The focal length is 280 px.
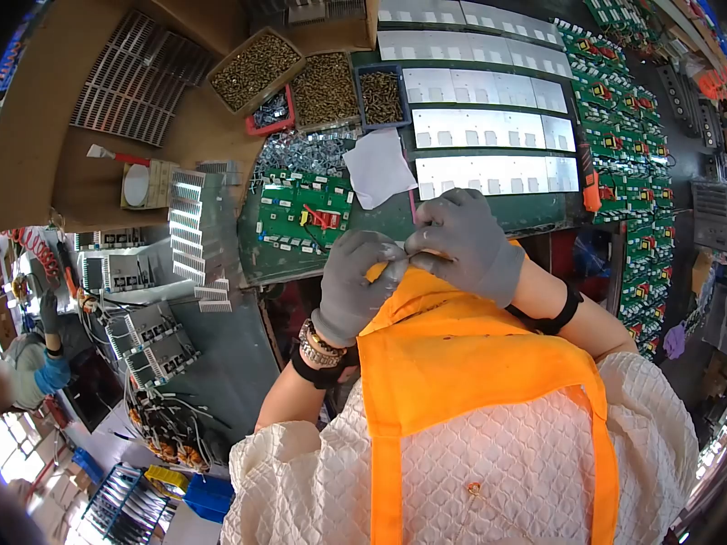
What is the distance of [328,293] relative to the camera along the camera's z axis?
0.306 m

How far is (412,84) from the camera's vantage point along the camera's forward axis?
0.473 metres

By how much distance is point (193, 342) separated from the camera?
64.5 cm

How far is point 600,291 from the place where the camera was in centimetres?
102.5

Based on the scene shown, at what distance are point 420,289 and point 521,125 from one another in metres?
0.444

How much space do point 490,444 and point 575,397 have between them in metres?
0.081

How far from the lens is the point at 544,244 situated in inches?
47.07

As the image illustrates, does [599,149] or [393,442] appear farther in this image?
[599,149]

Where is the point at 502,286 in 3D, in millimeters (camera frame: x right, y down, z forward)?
(146, 16, 268)

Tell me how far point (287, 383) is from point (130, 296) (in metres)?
0.652

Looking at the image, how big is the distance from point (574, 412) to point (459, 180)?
482mm

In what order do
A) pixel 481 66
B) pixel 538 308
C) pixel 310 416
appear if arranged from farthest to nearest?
1. pixel 481 66
2. pixel 310 416
3. pixel 538 308

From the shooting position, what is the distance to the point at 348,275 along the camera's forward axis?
28.5 cm

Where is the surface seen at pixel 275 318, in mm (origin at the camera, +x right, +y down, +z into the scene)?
(-329, 172, 1005)

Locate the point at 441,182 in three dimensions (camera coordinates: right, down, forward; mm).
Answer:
(157, -182, 529)

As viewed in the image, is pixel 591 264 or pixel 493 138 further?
pixel 591 264

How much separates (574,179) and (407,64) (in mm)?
480

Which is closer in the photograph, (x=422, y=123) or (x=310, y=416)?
(x=310, y=416)

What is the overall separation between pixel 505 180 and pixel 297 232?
459mm

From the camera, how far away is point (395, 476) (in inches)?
6.05

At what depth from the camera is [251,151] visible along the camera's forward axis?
1.691 feet

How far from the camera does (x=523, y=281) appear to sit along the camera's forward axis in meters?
0.268

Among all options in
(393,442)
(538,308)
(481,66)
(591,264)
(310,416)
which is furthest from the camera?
(591,264)
